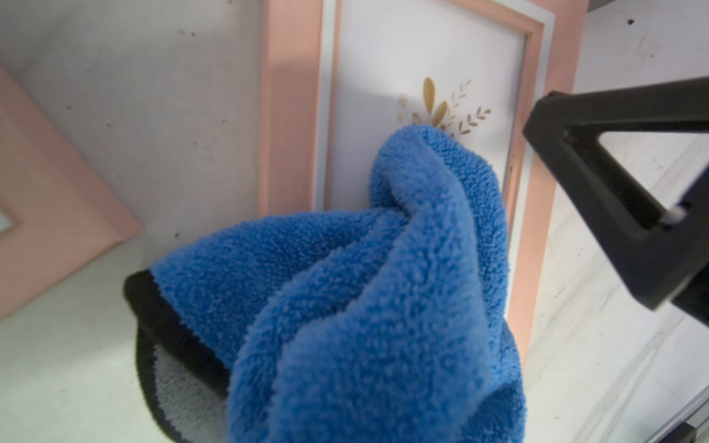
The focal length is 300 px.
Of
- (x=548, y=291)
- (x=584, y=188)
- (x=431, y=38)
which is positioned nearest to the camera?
(x=584, y=188)

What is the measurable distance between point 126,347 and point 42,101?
7.9 centimetres

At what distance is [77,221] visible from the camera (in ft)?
0.290

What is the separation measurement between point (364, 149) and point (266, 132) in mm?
37

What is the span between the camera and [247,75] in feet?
0.370

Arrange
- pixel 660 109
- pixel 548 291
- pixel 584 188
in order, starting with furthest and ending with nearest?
pixel 548 291 > pixel 584 188 > pixel 660 109

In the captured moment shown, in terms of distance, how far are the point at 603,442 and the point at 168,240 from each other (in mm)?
359

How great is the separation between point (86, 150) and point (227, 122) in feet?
0.140

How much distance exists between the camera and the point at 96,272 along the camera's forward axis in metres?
0.108

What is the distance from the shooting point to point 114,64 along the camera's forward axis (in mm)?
102

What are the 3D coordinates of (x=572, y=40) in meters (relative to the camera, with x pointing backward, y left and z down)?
(-0.141, -0.106, -0.082)

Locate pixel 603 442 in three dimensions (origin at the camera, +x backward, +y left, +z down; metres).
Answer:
(-0.242, -0.221, 0.183)

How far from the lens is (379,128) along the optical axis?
0.406 feet

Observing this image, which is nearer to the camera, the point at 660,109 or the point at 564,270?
the point at 660,109

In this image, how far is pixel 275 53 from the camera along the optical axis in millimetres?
109

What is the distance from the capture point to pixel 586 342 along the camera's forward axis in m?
0.209

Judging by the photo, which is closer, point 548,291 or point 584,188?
point 584,188

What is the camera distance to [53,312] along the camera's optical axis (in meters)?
0.106

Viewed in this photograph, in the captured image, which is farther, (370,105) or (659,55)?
(659,55)

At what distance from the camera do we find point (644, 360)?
24.3 centimetres

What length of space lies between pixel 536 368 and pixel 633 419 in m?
0.169

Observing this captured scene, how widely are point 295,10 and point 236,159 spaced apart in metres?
0.053

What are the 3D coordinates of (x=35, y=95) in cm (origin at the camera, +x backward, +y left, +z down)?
(-9.7, 9.4, -3.5)
